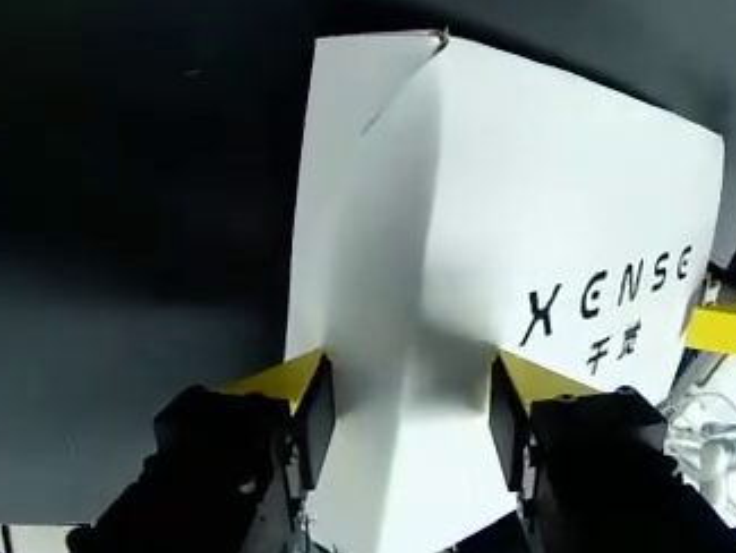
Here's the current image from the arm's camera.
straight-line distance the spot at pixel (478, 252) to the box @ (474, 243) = 0.1 inches.
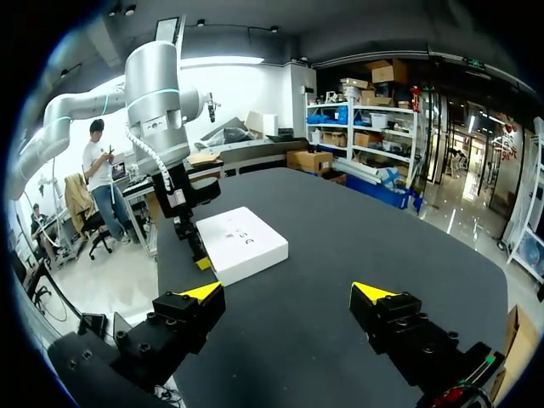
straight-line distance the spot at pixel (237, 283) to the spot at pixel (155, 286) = 56.4 inches.
